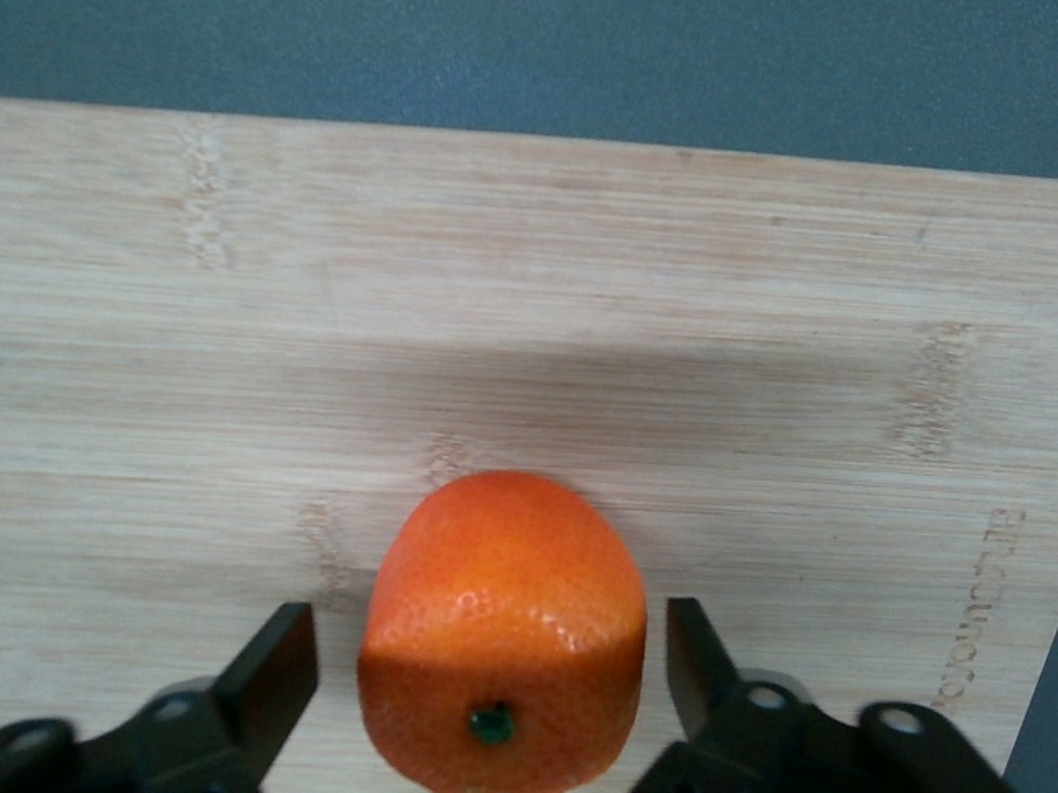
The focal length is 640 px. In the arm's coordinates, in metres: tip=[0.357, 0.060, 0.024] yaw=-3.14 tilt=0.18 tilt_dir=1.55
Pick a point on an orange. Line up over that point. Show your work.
Orange: at (501, 661)
Spot straight below the gripper: (493, 645)
Error right in the image ≈ 0.004 m
Error up in the image ≈ 0.024 m, ignoring height (the point only appears below the landing spot because of the viewpoint)
Image right, in the arm's axes = (cos(yaw), sin(yaw)) = (cos(-3.14), sin(-3.14)) = (-1.000, -0.002)
Image up, in the arm's axes = (-sin(yaw), cos(yaw)) = (0.002, -1.000)
Move = error right · image right + error up · image up = 0.004 · (-1.000, -0.002) + 0.024 · (0.002, -1.000) = (-0.004, -0.024) m
Goal = tip + move = (0.357, 0.060) + (-0.004, -0.024) = (0.353, 0.036) m
Distance to move = √((-0.004)² + (-0.024)²) = 0.024 m
Lined up to begin with (within 0.02 m)? 0.024 ≥ 0.02, so no
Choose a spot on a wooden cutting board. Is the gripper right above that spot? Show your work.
Wooden cutting board: at (276, 326)
Spot straight below the gripper: (493, 645)
Error right in the image ≈ -0.051 m
Error up in the image ≈ 0.081 m
Image right, in the arm's axes = (cos(yaw), sin(yaw)) = (cos(-3.14), sin(-3.14)) = (-1.000, -0.002)
Image up, in the arm's axes = (-sin(yaw), cos(yaw)) = (0.002, -1.000)
Move = error right · image right + error up · image up = -0.051 · (-1.000, -0.002) + 0.081 · (0.002, -1.000) = (0.051, -0.081) m
Goal = tip + move = (0.357, 0.060) + (0.051, -0.081) = (0.408, -0.021) m
Distance to move = √(0.051² + (-0.081)²) = 0.096 m
Lined up (within 0.02 m)? 0.096 ≥ 0.02, so no
